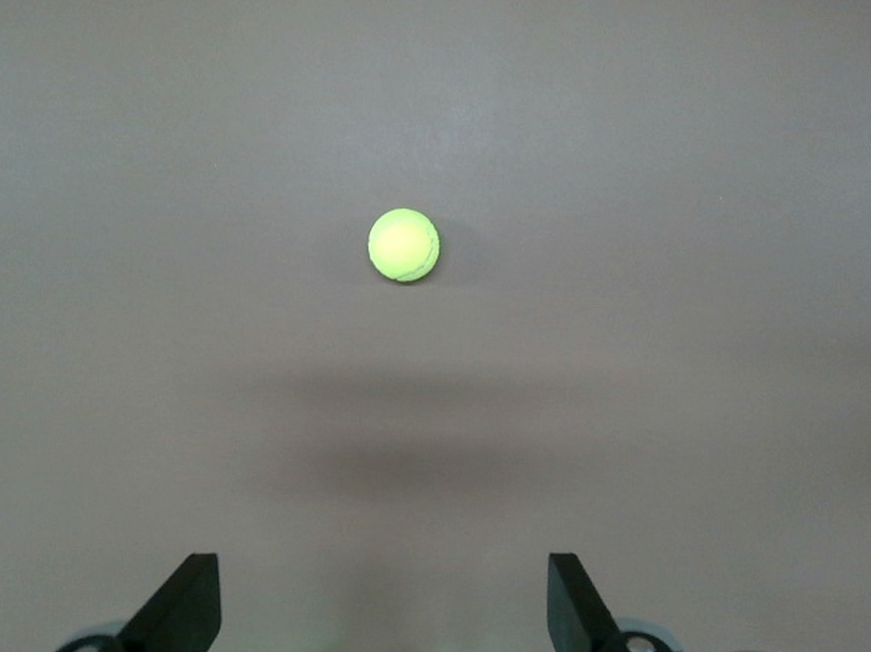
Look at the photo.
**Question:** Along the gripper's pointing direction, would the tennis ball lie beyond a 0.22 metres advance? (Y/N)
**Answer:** Y

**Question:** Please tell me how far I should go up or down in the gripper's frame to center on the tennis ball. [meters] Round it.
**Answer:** up by 0.13 metres

